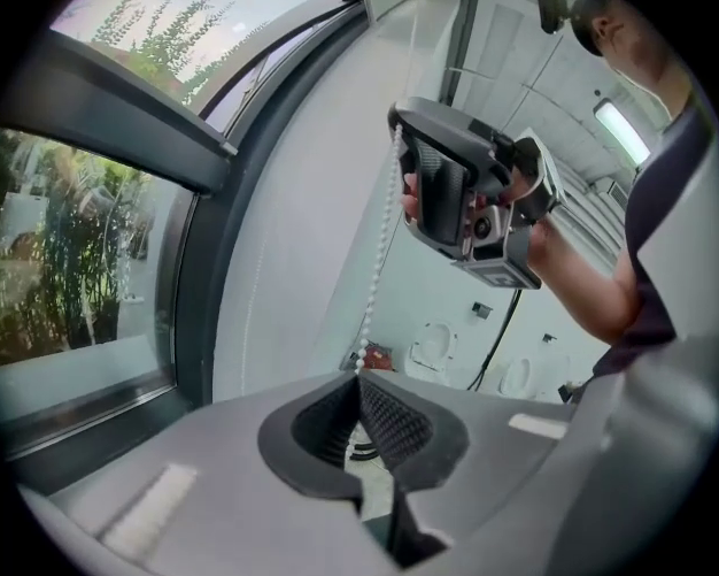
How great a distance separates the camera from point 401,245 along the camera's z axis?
1.627m

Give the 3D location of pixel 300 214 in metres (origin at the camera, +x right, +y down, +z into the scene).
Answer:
(-0.097, -0.121, 0.263)

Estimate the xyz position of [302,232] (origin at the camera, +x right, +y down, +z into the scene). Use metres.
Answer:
(-0.091, -0.089, 0.263)

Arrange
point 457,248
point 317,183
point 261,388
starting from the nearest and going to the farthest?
point 457,248, point 317,183, point 261,388

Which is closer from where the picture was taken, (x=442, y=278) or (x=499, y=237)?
(x=499, y=237)

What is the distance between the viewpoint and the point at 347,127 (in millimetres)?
241

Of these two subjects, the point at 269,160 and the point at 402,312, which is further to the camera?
the point at 402,312

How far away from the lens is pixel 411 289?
1.628 metres

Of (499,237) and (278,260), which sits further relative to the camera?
(278,260)

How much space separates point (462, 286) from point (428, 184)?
176.9 centimetres

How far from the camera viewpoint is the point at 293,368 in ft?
0.911

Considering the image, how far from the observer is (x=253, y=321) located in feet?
0.951

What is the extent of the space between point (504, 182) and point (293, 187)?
295mm

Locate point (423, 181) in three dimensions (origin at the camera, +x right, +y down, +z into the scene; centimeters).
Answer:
(5.1, -8.6, 12.1)

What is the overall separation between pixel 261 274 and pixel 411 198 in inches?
10.54

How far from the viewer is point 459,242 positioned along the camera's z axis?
13.3cm

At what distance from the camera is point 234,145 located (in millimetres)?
217

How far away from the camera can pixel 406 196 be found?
136 millimetres

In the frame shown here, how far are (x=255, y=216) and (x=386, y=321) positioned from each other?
1.522 metres

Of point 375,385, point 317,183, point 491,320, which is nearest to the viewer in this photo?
point 375,385

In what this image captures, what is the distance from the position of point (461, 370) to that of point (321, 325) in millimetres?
1975

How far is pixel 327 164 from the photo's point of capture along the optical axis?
25.0 cm

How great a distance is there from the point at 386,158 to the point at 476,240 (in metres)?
0.206
